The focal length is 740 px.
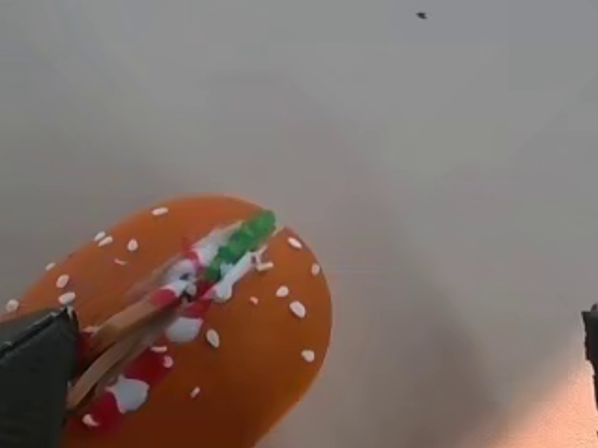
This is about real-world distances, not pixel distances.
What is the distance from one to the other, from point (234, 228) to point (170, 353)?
0.077 feet

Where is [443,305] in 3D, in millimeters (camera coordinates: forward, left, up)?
(142, -27, -16)

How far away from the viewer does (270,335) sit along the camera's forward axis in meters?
0.117

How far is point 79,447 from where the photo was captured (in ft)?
0.338

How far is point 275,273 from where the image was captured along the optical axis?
12.1 centimetres

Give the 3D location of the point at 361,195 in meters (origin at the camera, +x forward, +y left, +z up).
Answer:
(0.153, -0.013, 0.006)

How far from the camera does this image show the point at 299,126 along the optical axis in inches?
6.40

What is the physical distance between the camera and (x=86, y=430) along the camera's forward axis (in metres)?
0.104

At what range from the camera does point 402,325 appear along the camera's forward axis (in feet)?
0.461

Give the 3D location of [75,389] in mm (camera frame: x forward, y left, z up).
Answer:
(103, 32, -24)

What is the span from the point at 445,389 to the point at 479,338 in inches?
0.46

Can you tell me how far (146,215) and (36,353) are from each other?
1.56 inches

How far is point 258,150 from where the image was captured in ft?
0.525

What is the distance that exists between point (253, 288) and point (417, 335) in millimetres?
38

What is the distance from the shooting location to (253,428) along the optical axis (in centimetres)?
11.5

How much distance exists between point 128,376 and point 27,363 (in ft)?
0.090

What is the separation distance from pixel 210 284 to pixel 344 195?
4.7cm

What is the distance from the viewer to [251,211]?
0.125 m
